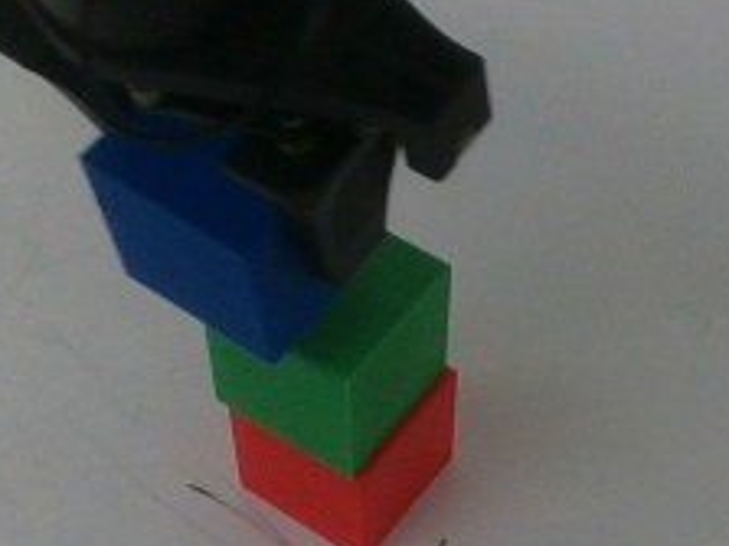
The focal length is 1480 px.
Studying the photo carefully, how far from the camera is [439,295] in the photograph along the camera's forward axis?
42.2cm

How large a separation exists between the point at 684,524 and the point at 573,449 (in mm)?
46

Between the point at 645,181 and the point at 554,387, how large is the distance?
0.102 meters

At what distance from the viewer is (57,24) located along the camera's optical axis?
301 millimetres

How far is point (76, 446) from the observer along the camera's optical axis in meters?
0.506

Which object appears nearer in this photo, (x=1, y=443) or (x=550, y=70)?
(x=1, y=443)

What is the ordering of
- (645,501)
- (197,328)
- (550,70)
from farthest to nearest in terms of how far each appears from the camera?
(550,70) > (197,328) > (645,501)

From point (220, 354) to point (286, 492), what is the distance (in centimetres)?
7.0

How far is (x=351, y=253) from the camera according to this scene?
1.181 ft

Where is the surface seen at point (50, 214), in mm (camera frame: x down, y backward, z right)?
(-22, -568, -117)

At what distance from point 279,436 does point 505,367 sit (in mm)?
109

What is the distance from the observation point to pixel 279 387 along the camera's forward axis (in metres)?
0.423

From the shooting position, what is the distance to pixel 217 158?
0.360 meters

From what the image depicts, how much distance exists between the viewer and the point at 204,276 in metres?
0.371

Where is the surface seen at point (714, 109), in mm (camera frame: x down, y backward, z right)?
(-67, -595, 142)

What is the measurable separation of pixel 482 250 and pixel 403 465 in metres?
0.120

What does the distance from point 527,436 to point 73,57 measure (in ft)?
0.833

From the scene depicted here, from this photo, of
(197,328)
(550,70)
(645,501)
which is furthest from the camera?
(550,70)

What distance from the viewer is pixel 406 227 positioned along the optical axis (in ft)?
1.850

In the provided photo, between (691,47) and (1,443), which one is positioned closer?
(1,443)

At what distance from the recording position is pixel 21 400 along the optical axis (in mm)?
518

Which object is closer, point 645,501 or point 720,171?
point 645,501

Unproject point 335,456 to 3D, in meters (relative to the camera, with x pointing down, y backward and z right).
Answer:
(0.054, -0.433, -0.009)
